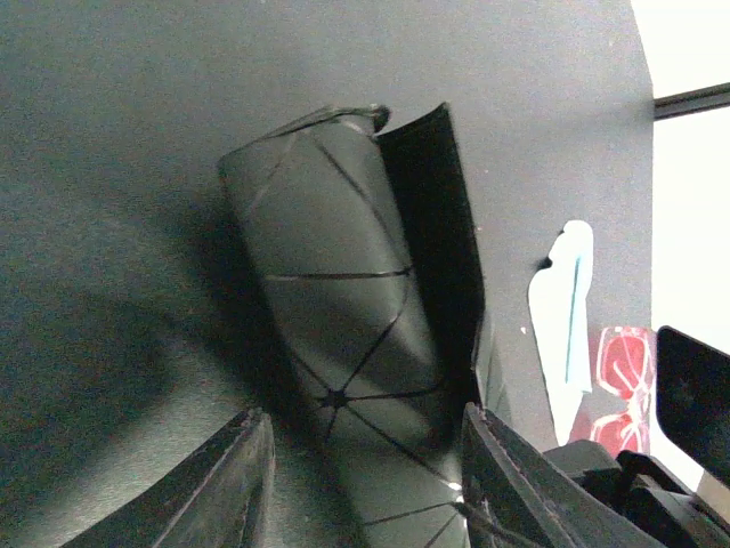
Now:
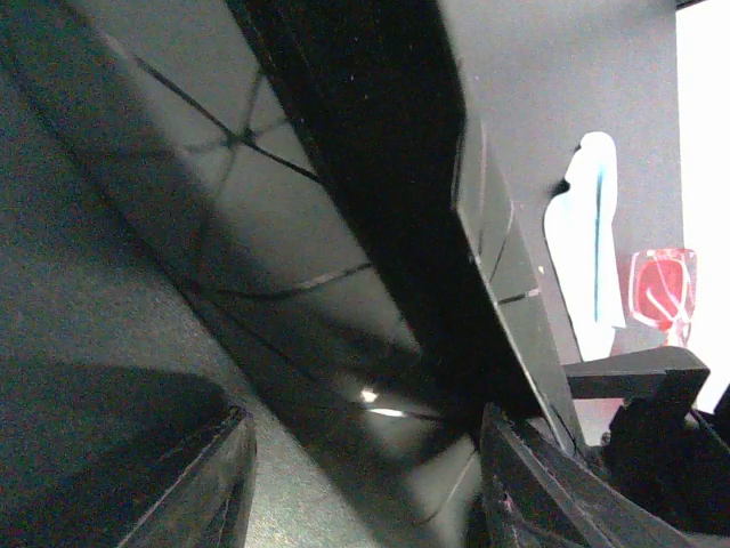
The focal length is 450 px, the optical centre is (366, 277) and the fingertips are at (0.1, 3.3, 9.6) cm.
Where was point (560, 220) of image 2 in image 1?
[542, 291]
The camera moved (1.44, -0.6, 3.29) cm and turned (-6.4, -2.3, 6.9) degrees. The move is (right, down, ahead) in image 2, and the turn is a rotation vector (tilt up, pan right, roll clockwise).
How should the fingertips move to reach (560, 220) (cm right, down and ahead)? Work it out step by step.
In image 1: (542, 291)
Lens distortion: small
Corrected for the turn = (542, 291) rotated by (6.4, 2.3, -6.9) degrees = (562, 218)
Disparity in x = 562 - 560 = 2 px, too small to triangulate
Depth: about 24.8 cm
Right of the camera = (x - centre x) * depth / focal length = (560 - 366) * 24.8 / 450 = 10.7 cm
Down from the camera = (y - centre y) * depth / focal length = (220 - 277) * 24.8 / 450 = -3.1 cm
From the fingertips = (right, down, depth) - fingertips = (10.7, -3.1, 24.8) - (0.1, 3.3, 9.6) = (10.6, -6.4, 15.2) cm
Between the fingers? no
